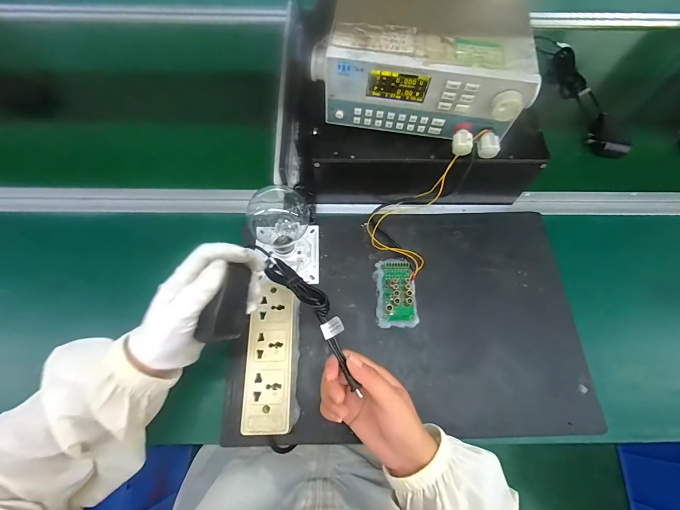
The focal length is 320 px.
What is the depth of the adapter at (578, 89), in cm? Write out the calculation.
Edges: (540, 35), (616, 158)
True size ≈ 27.0 cm
Apparent size = √((616 - 540)² + (158 - 35)²) = 145 px
Depth = focal length · true size / apparent size = 320 · 27.0 / 145 = 59.6 cm
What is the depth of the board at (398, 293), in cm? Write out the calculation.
Edges: (391, 258), (399, 327)
True size ≈ 9.1 cm
Apparent size = √((399 - 391)² + (327 - 258)²) = 69 px
Depth = focal length · true size / apparent size = 320 · 9.1 / 69 = 42.2 cm
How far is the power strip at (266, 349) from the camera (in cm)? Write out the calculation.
Edges: (269, 280), (269, 435)
True size ≈ 18.5 cm
Apparent size = 435 - 280 = 155 px
Depth = focal length · true size / apparent size = 320 · 18.5 / 155 = 38.2 cm
